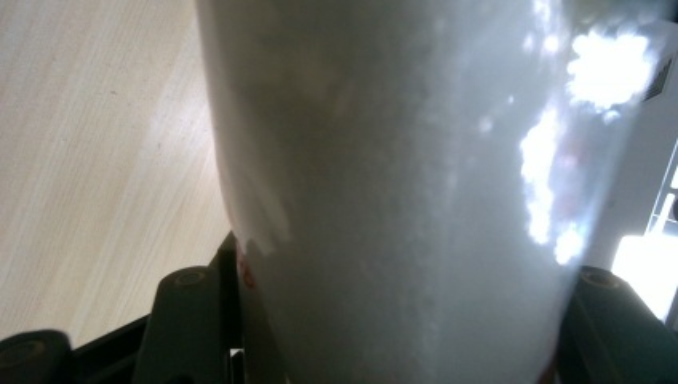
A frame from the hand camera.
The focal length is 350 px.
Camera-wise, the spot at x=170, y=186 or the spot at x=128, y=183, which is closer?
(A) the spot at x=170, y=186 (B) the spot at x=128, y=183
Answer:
(B)
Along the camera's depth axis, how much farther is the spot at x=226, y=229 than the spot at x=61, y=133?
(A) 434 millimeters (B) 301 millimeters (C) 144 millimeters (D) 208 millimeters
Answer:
(D)
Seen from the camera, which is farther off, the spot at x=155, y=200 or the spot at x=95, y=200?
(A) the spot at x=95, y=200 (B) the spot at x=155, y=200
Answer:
(B)
